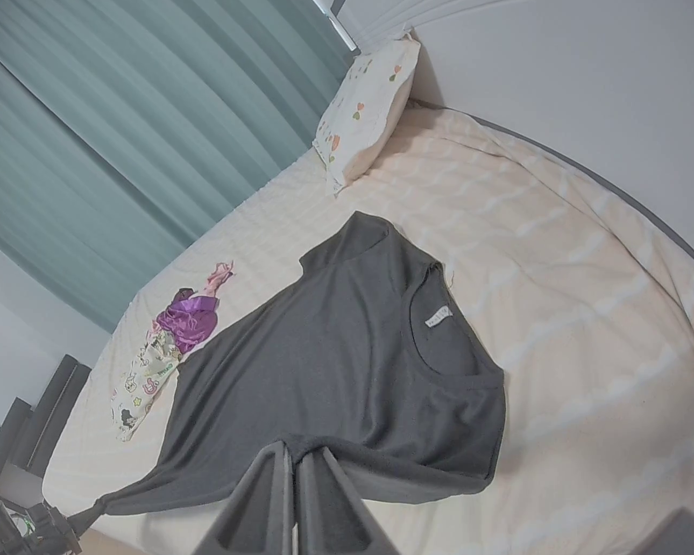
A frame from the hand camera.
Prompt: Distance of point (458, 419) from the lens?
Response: 9.1 inches

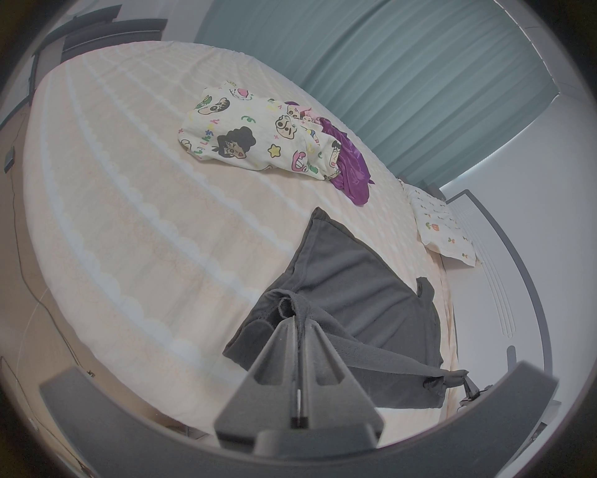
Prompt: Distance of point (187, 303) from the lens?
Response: 4.7 inches

